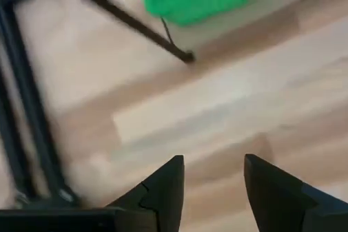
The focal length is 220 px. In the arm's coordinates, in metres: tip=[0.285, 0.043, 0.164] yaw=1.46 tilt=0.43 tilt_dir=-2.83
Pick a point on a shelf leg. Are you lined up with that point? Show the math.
Shelf leg: at (142, 31)
Where the gripper would land: (227, 146)
Offset right in the image ≈ -0.065 m
Offset up in the image ≈ 0.102 m
Image right, in the arm's axes = (cos(yaw), sin(yaw)) = (cos(1.46), sin(1.46)) = (0.111, 0.994)
Image up, in the arm's axes = (-sin(yaw), cos(yaw)) = (-0.994, 0.111)
Move = offset right · image right + offset up · image up = -0.065 · (0.111, 0.994) + 0.102 · (-0.994, 0.111) = (-0.109, -0.053) m
Target = tip + move = (0.285, 0.043) + (-0.109, -0.053) = (0.176, -0.010) m
Length of the move = √((-0.109)² + (-0.053)²) = 0.121 m
Lined up (within 0.02 m)? 0.121 ≥ 0.02, so no
